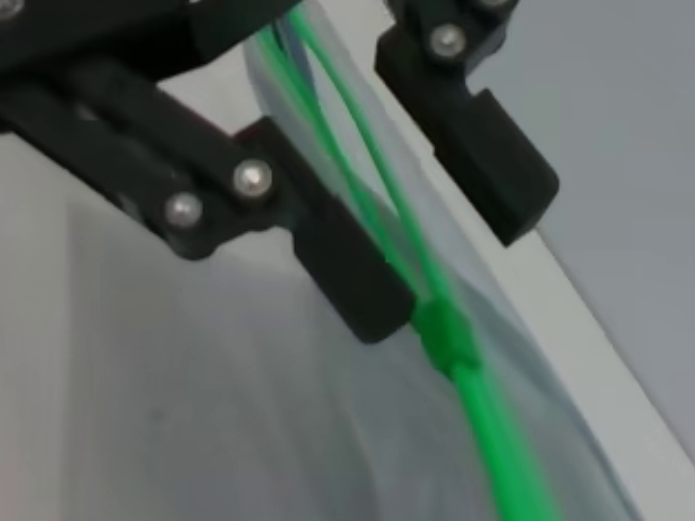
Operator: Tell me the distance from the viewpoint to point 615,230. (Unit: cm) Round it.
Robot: 53 cm or so.
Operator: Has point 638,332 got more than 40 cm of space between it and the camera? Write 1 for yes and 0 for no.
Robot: 1
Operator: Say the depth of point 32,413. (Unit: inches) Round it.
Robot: That's 14 in.
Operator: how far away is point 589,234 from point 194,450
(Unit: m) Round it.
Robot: That's roughly 0.23 m.
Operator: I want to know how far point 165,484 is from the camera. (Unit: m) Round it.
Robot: It's 0.37 m away.
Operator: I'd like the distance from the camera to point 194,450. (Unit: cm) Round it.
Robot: It's roughly 38 cm from the lens.
